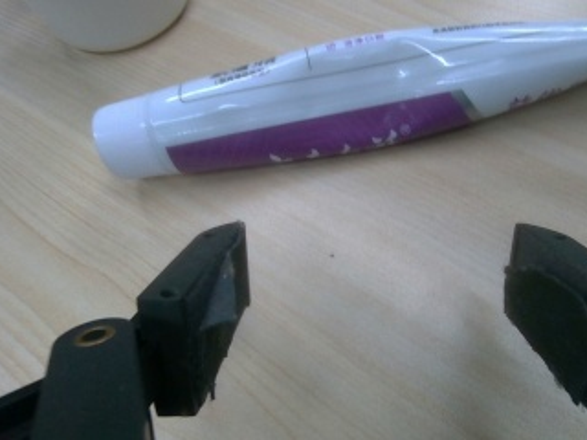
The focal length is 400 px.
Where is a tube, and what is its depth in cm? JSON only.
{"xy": [393, 101], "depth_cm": 13.4}
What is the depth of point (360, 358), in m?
0.119
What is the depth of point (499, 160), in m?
0.147
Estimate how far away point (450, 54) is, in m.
0.132
